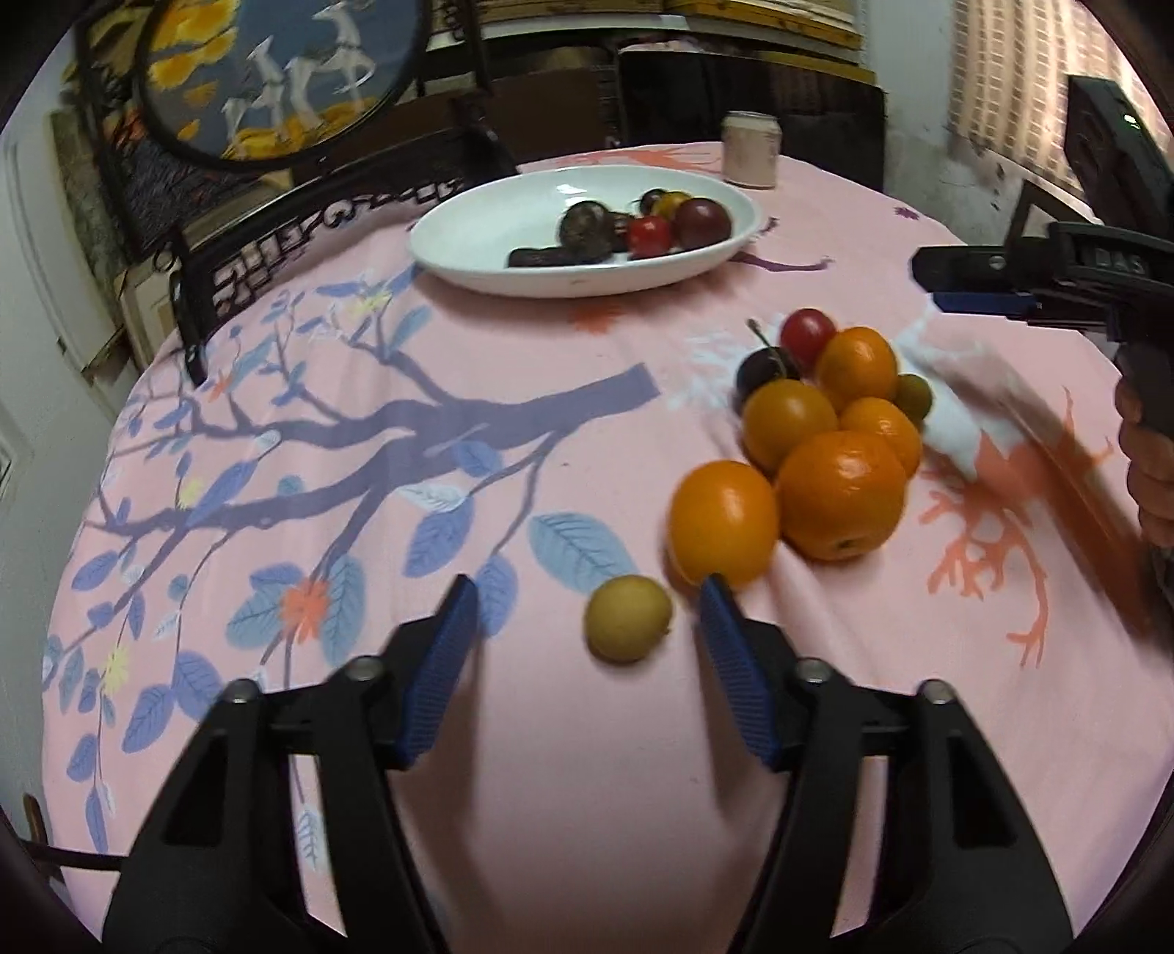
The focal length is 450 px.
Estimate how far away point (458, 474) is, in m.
0.18
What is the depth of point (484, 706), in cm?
11.8
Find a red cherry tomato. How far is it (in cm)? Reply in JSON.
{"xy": [648, 234], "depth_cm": 25.4}
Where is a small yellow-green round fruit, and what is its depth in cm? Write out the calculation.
Position in the image: (629, 618)
Endpoints: (583, 612), (671, 628)
Size in pixels = √((671 - 583)² + (628 - 612)²) = 89 px
Real size ≈ 2.5 cm
Depth = focal length · real size / size in pixels = 450 · 2.5 / 89 = 12.6 cm
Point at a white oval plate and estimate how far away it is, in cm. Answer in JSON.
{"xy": [470, 249], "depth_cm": 31.1}
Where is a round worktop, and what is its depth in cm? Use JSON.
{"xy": [307, 456], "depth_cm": 19.2}
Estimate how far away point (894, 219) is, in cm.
34.6
